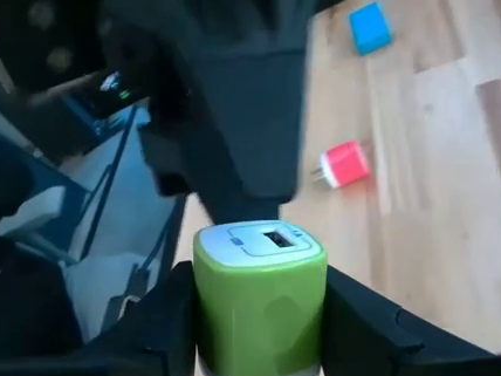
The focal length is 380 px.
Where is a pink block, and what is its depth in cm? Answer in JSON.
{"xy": [347, 164], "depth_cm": 33.5}
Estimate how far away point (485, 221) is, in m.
0.272
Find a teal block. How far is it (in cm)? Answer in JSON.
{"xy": [370, 26], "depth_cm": 42.4}
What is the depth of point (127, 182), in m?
2.289
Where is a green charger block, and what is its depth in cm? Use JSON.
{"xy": [260, 299], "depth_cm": 8.1}
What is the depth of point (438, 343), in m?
0.061
